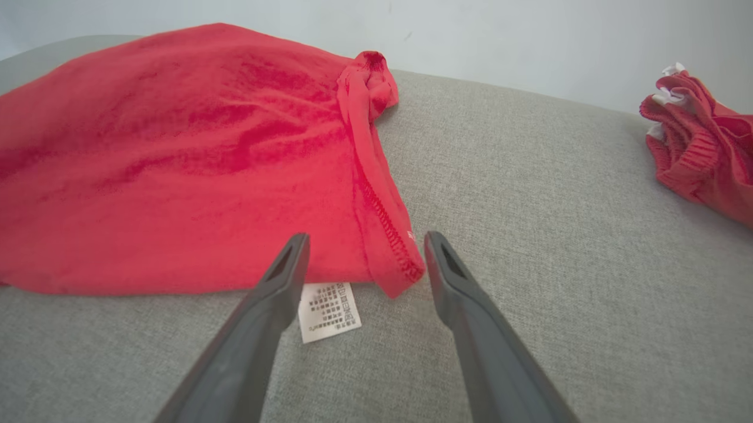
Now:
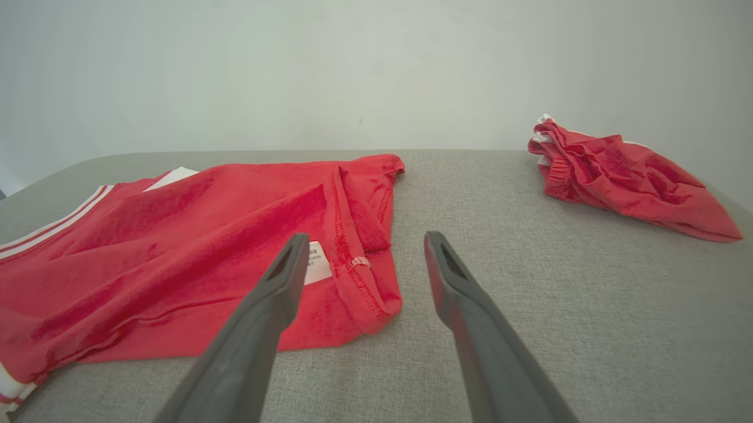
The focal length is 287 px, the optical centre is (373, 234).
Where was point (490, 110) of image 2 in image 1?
[581, 48]
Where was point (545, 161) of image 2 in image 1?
[658, 132]
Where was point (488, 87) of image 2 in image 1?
[589, 14]
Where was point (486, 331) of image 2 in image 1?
on the gripper
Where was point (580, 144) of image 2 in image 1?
[742, 119]
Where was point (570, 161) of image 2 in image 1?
[722, 142]
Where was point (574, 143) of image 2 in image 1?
[728, 114]
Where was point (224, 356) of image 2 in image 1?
on the gripper
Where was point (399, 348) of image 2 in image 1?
[416, 399]
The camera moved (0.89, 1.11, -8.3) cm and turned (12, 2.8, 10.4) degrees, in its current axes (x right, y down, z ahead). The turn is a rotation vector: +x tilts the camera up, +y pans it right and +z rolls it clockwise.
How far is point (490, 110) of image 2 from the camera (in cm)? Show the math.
Same point in image 1: (581, 48)
Lens distortion: too large to triangulate
Depth by eye: about 53.4 cm
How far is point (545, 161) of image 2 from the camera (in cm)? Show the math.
Same point in image 1: (658, 132)
Lens distortion: too large to triangulate
Depth by eye: about 34.3 cm
